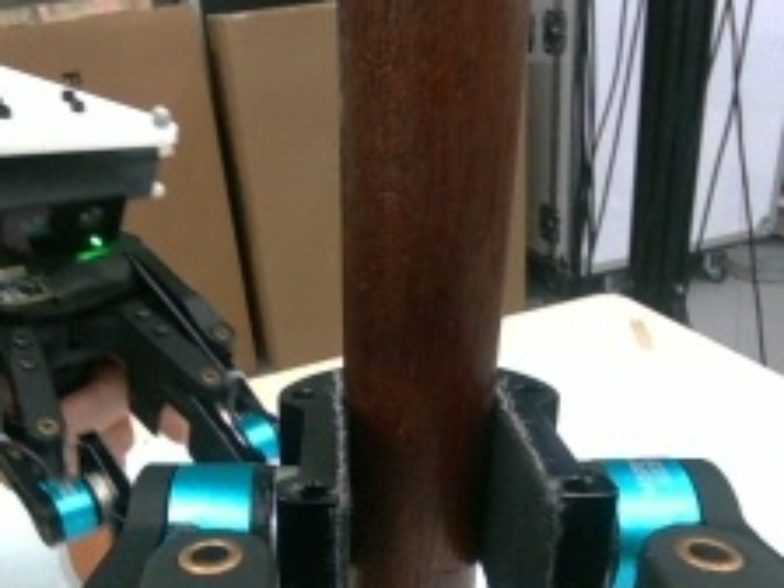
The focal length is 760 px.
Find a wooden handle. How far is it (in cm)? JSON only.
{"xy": [432, 36], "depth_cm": 7.1}
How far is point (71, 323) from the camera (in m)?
0.247
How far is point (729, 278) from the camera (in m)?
2.418
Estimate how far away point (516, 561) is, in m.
0.087
